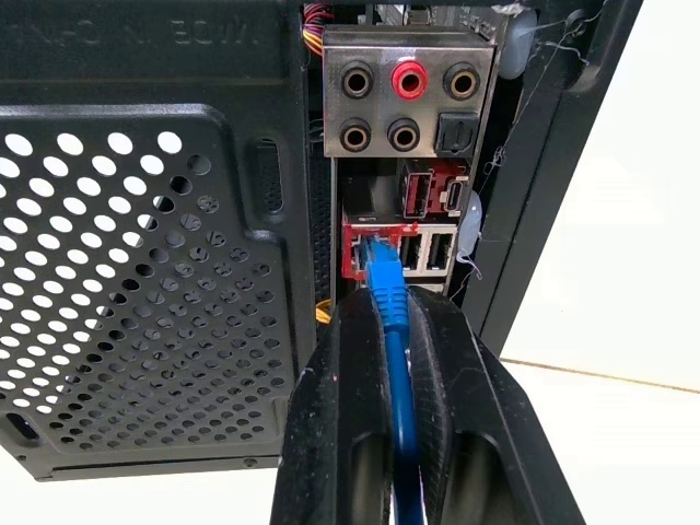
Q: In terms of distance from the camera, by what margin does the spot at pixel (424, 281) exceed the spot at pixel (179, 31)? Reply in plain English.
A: Just about 53 mm.
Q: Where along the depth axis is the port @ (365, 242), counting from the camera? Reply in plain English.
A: It's 118 mm away.
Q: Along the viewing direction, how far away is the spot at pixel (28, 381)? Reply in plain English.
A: 140 mm, roughly.
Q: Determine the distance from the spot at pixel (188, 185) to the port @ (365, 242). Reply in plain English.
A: Roughly 47 mm in a straight line.
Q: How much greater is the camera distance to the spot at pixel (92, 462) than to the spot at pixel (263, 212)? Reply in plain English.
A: Roughly 69 mm farther from the camera.
